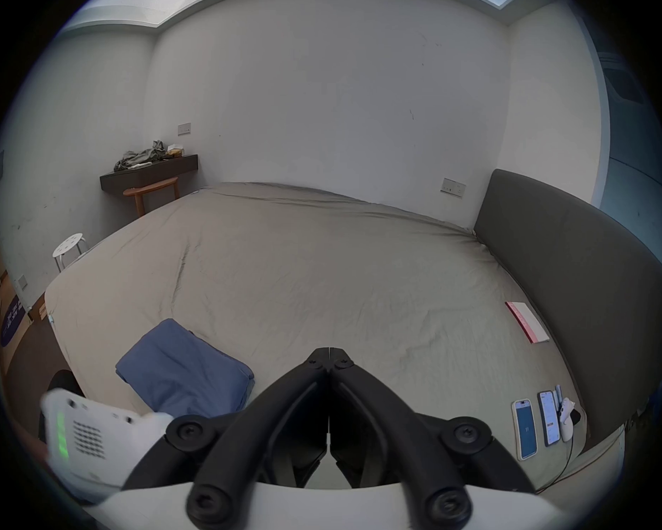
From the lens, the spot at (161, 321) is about 34.5 centimetres away.
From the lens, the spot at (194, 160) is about 129.7 centimetres away.
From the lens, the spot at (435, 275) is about 66.2 centimetres away.
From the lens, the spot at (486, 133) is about 89.0 centimetres away.
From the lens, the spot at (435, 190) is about 119.2 centimetres away.
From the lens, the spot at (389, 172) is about 120.3 centimetres away.
